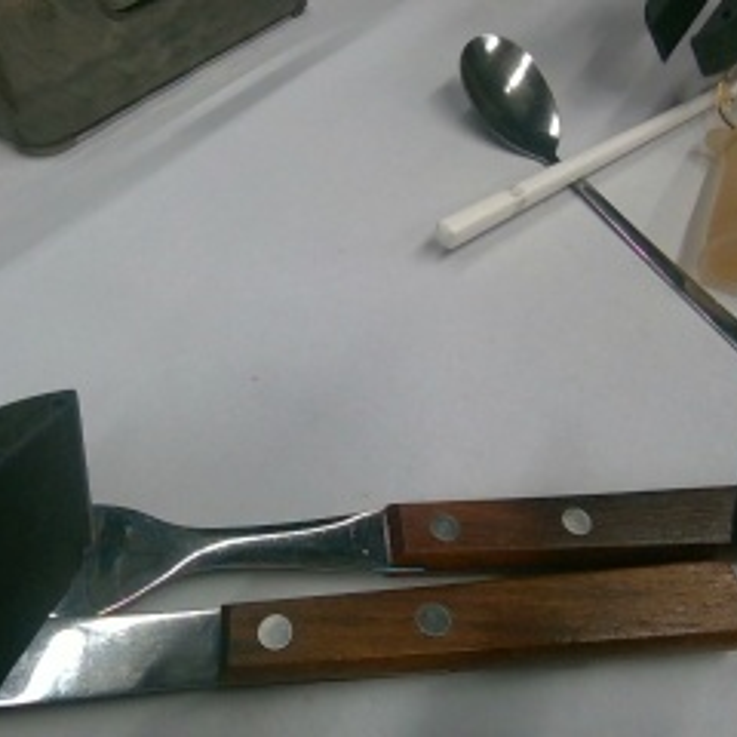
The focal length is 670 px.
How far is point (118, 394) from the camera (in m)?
0.153
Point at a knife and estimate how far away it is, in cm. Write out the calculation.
Position in the image: (658, 606)
Edge pixels: (367, 592), (374, 678)
Size in pixels = √((374 - 367)² + (678 - 592)²) = 86 px
Real size ≈ 1.4 cm
Distance = focal length · real size / size in pixels = 670 · 1.4 / 86 = 10.9 cm
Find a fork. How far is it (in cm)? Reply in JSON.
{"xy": [538, 532], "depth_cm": 12.8}
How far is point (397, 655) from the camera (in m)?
0.112
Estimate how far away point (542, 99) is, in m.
0.231
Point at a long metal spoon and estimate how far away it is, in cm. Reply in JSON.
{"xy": [505, 84], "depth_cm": 22.8}
